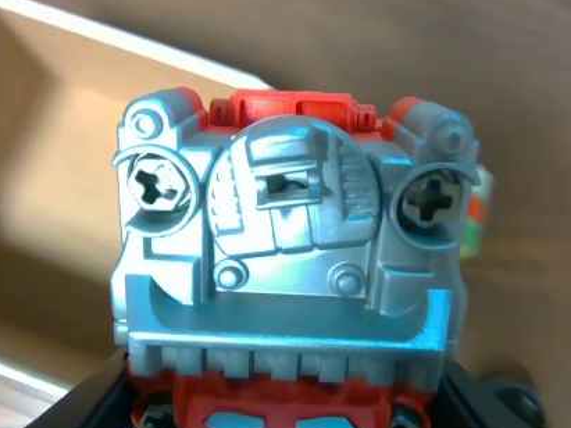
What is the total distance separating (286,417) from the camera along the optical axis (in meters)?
0.070

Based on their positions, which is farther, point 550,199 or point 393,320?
point 550,199

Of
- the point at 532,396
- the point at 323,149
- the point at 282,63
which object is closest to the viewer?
the point at 323,149

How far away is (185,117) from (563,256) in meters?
0.348

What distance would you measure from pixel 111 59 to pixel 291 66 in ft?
0.469

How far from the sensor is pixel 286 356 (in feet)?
0.225

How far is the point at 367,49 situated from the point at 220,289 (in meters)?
0.340

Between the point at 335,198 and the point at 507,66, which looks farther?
the point at 507,66

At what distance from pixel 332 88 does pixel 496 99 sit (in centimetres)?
13.2

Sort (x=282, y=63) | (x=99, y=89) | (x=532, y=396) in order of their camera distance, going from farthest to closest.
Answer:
(x=282, y=63)
(x=99, y=89)
(x=532, y=396)

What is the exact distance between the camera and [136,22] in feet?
1.201

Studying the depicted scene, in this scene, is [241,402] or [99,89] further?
[99,89]

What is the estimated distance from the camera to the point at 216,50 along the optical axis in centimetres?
36.4

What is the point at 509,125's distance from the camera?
36.0cm

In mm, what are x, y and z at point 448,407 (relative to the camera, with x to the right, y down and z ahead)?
(25, 29, 68)

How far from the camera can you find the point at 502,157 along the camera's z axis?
1.158 feet

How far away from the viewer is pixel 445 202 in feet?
0.223

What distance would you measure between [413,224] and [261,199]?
0.023 m

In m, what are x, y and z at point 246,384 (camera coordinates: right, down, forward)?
(-0.006, 0.027, 0.071)

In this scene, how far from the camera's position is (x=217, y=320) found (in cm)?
6.9

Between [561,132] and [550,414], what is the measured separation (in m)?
0.212

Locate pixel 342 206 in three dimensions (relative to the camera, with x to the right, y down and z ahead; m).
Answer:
(0.009, -0.001, 0.068)

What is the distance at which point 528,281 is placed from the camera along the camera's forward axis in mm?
331
